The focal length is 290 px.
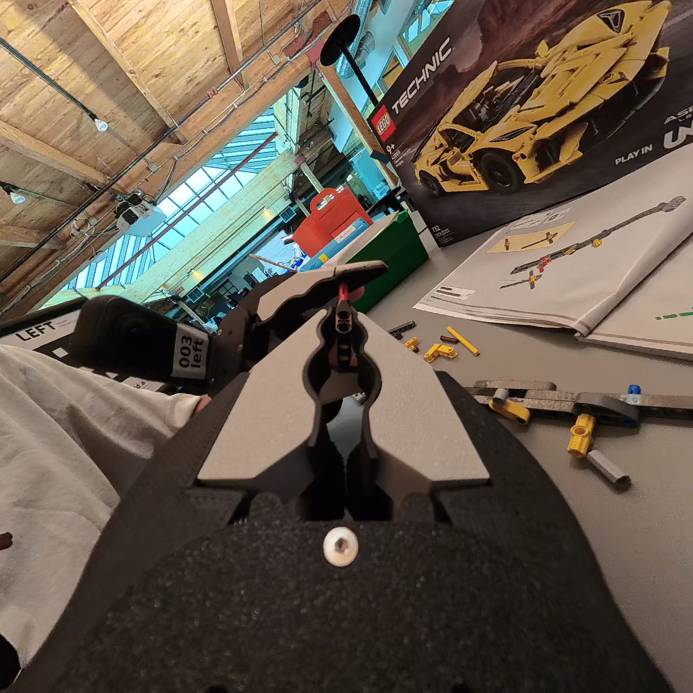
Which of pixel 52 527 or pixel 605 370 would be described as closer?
pixel 605 370

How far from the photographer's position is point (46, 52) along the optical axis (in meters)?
2.487

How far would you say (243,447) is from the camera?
2.80 inches

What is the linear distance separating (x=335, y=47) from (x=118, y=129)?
120.68 inches

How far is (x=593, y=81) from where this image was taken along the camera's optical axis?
29.3cm

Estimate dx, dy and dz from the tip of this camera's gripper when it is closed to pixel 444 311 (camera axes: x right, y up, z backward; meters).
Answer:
(0.126, 0.029, -0.218)

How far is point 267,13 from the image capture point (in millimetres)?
3790

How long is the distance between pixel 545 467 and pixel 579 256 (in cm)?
20.2

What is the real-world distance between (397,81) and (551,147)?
0.776ft

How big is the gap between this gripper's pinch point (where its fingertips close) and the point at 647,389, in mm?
164

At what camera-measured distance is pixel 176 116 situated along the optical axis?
411.9 centimetres

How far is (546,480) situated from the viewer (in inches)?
2.51

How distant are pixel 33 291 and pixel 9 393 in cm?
602.0

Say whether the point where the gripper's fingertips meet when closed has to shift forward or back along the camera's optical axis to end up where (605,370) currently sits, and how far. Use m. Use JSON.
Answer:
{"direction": "forward", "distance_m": 0.024}

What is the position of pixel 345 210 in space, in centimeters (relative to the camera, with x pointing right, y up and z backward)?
(-0.6, 66.5, -142.7)

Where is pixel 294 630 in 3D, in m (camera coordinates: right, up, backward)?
(-0.007, -0.040, -0.041)

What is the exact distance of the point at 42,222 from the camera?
3987 mm

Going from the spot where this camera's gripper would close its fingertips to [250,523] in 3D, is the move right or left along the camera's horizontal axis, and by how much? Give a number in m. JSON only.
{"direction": "left", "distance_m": 0.018}

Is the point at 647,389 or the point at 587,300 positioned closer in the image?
the point at 647,389

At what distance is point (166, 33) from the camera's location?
10.074 ft

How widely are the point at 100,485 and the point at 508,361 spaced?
428mm

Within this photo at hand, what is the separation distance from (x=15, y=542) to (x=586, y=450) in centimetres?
39.6

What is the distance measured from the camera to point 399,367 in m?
0.097

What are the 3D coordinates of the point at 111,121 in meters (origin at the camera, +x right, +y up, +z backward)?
(-2.807, 2.691, -3.471)

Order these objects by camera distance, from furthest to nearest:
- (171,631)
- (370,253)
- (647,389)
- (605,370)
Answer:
(370,253)
(605,370)
(647,389)
(171,631)

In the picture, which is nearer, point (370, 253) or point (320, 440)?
point (320, 440)

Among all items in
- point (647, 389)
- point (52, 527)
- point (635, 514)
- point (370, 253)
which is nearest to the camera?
point (635, 514)
